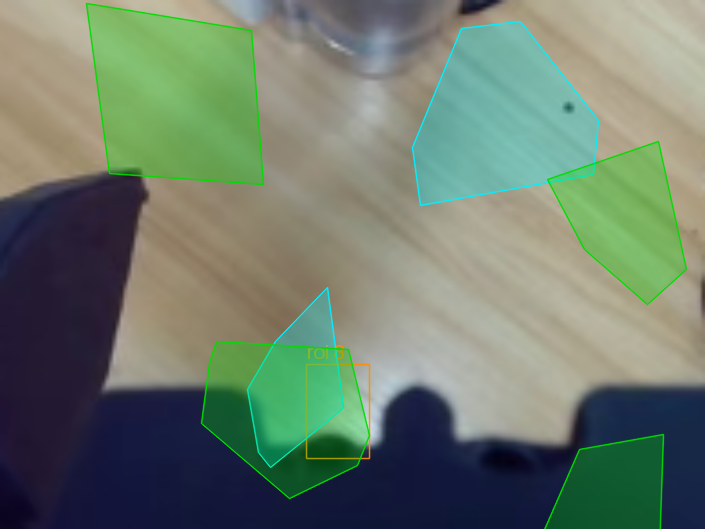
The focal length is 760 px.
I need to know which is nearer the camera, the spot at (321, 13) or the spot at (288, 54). Pretty sure it's the spot at (321, 13).
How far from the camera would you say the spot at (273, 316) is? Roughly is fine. 0.33 m or so.
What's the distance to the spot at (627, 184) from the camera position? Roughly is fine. Maybe 0.34 m.
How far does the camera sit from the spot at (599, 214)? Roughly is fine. Depth: 0.34 m.
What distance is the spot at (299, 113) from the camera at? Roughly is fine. Close to 0.34 m.
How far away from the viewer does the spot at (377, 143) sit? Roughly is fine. 0.34 m from the camera.
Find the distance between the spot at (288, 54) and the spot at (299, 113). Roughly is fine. The distance is about 0.03 m.
